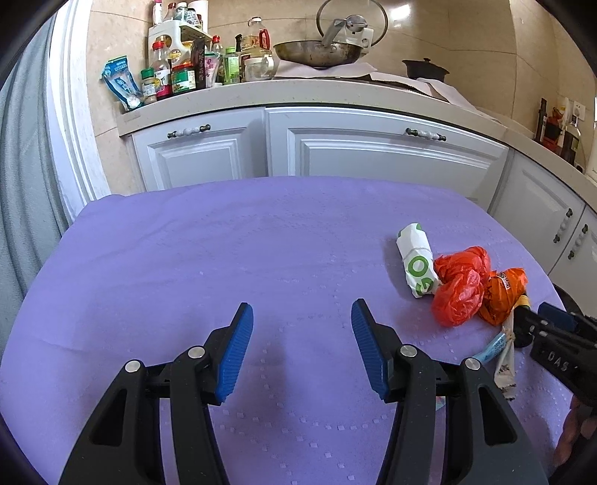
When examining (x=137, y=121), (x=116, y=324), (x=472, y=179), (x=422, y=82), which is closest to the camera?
(x=116, y=324)

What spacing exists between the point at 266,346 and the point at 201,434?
0.372 ft

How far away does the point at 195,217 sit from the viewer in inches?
10.71

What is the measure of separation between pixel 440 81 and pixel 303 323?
37.57 inches

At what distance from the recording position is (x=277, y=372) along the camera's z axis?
0.448 ft

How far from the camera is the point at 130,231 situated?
254 millimetres

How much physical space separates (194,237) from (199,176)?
15.38 inches

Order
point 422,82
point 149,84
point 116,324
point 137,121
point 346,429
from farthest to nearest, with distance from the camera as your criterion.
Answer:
point 422,82
point 137,121
point 149,84
point 116,324
point 346,429

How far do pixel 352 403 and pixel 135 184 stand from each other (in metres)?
0.735

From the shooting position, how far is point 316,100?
0.444m

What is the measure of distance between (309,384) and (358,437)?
0.049 metres

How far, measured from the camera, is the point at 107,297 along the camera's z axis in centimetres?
17.2

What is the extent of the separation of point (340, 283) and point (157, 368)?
0.157 meters

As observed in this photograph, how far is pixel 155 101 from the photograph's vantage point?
41.6 centimetres

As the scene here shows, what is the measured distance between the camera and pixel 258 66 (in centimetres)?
49.1

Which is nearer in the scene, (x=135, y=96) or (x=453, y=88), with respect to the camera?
(x=135, y=96)

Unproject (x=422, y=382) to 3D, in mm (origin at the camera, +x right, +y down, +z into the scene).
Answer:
(39, 43, 57)

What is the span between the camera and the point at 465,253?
16.7 centimetres

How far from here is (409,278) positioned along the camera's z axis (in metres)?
0.184

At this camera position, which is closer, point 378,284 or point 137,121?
point 378,284

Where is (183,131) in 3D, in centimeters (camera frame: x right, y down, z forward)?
(-28.6, -28.8, 44.6)

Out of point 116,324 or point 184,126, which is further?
point 184,126

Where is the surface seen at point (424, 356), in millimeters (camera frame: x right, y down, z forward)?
(46, 39, 70)
